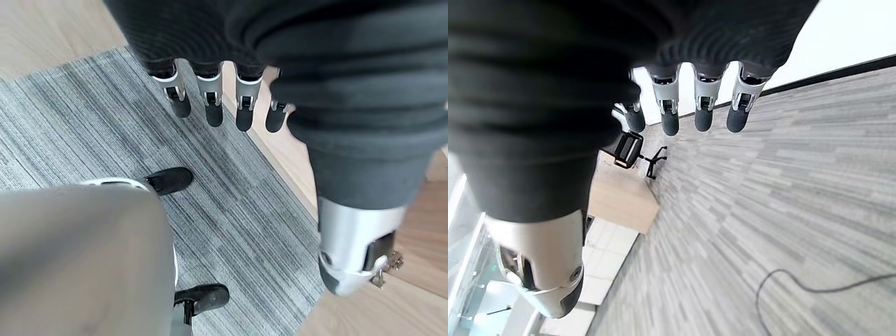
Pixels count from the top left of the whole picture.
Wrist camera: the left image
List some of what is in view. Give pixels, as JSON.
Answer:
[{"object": "carpet", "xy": [105, 134]}]

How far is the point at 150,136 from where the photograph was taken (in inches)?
24.24

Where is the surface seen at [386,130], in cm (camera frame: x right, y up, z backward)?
(3.4, 1.1, -4.8)

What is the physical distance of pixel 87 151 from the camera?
587 mm

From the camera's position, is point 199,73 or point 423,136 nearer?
point 423,136

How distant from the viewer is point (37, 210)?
0.471 ft

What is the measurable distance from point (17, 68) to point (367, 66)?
70.8 cm

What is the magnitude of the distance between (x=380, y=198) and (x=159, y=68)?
11.4cm

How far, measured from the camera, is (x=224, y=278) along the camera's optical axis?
63.0 cm

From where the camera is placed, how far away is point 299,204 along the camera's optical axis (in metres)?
0.681

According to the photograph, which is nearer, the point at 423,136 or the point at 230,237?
the point at 423,136

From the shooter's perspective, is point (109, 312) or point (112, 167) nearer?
point (109, 312)

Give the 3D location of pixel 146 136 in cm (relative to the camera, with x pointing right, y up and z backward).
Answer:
(-23.0, 12.3, -61.3)

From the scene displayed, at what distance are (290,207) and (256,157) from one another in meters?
0.188

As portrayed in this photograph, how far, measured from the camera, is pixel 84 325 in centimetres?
12.7

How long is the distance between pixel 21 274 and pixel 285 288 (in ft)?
2.204

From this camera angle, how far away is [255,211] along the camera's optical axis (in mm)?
657

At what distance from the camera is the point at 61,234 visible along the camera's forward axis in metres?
0.140
